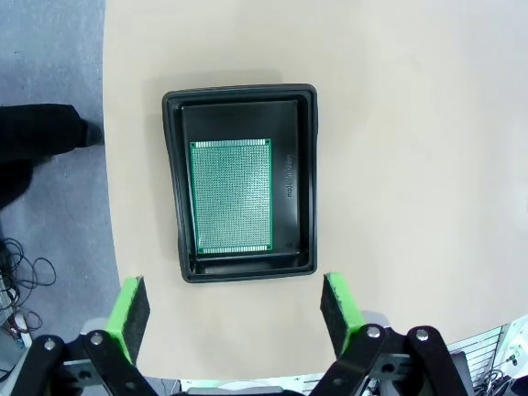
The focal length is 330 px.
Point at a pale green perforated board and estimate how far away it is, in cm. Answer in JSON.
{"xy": [231, 170], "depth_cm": 32.5}
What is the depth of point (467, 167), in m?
0.340
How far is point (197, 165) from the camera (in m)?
0.322
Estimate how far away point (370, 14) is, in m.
0.297
